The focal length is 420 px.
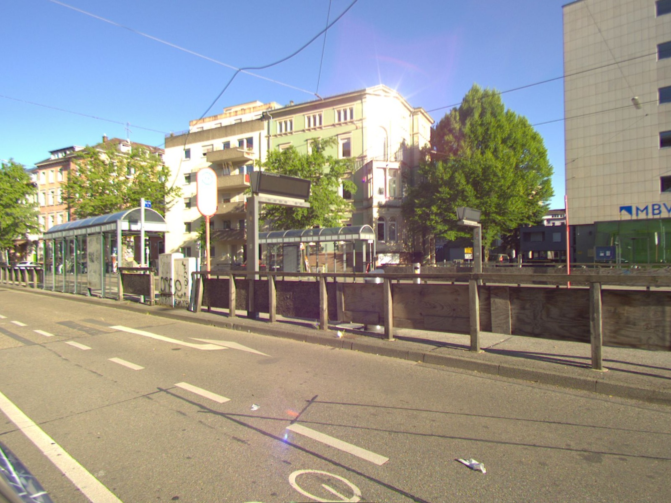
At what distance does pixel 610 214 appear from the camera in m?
33.7

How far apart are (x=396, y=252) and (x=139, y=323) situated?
95.0ft

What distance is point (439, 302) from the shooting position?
19.8 ft

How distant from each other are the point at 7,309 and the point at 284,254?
47.0ft

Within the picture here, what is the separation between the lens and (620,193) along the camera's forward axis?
109 feet

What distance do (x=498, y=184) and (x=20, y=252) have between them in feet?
234

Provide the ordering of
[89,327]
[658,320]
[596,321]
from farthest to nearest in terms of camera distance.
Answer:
[89,327] > [596,321] > [658,320]

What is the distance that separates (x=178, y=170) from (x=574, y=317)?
49746 millimetres

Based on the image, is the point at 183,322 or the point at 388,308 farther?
the point at 183,322

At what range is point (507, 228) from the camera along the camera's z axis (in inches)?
1450

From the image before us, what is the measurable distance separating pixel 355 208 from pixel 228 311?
1110 inches

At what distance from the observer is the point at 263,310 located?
345 inches

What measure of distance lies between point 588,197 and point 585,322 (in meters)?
35.3

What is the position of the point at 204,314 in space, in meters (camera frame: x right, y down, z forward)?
(-3.08, 1.45, 9.86)

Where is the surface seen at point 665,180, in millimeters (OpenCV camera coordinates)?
(27564, -5735, 34883)

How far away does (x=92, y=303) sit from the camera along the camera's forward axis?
13.7 meters

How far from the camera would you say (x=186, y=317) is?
9851mm

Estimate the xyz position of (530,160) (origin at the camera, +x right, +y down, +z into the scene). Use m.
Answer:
(15.44, -7.03, 33.05)

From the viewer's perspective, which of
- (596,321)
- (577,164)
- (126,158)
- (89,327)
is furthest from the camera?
(126,158)

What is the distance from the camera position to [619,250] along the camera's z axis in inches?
1162

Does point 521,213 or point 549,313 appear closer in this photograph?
point 549,313

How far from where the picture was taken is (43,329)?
907cm

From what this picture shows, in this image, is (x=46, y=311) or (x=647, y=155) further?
(x=647, y=155)
